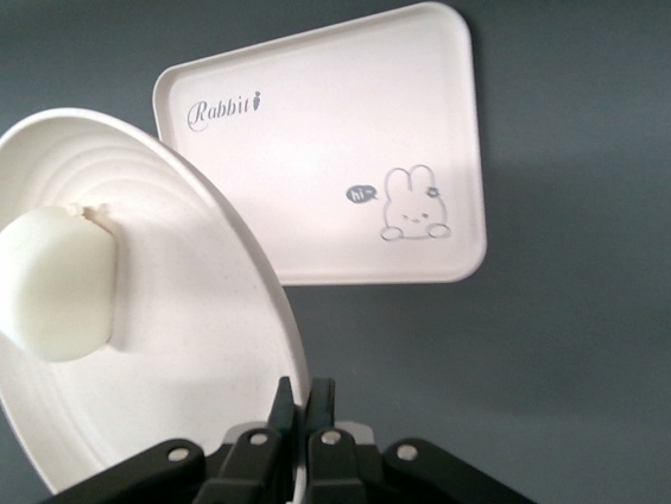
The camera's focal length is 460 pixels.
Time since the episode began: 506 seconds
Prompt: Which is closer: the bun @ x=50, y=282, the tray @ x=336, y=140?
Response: The bun

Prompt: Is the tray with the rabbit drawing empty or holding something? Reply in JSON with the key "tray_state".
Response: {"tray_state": "empty"}

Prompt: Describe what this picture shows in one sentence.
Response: A black gripper is at the rim of a white bowl with a rounded white object in it, beside a pale rabbit-themed tray on a dark grey surface.

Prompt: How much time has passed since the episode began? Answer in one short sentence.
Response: 506 seconds have passed since the episode began.

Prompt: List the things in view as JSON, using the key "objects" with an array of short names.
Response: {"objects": ["white bowl", "rounded white object", "pale tray with a rabbit drawing", "black gripper", "dark grey surface"]}

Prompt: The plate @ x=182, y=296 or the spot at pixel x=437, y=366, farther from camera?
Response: The spot at pixel x=437, y=366

